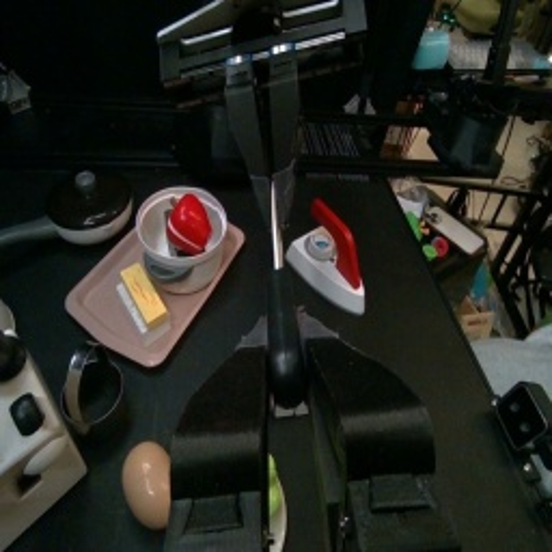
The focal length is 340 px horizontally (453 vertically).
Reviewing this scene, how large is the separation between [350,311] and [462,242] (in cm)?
53.1

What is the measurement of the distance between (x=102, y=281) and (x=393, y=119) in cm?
64.7

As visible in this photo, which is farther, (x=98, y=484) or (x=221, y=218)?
(x=221, y=218)

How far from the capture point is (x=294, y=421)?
0.35 metres

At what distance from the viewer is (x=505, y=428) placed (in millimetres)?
361

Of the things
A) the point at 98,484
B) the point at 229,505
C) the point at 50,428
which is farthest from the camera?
the point at 98,484

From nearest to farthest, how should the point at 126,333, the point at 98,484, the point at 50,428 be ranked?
1. the point at 50,428
2. the point at 98,484
3. the point at 126,333

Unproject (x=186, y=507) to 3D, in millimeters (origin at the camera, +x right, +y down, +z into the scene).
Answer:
(-19, 35, 69)

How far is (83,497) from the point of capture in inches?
11.39

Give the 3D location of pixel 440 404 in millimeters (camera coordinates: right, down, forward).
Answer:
(186, 107, 381)

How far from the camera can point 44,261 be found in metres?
0.43

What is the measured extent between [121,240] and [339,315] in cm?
30.0

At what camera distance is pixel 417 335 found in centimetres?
43.4

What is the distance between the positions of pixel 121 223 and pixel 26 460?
0.972 feet

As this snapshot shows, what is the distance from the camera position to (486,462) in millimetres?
348

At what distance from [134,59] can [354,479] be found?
0.74 m

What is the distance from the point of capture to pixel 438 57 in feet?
2.65

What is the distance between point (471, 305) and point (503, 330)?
0.23 metres

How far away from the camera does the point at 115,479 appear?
30.0 centimetres

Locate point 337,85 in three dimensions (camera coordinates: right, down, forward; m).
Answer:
(0.134, -0.323, 0.750)

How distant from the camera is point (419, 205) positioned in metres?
0.88

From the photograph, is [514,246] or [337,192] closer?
[337,192]

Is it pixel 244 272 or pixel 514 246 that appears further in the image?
pixel 514 246
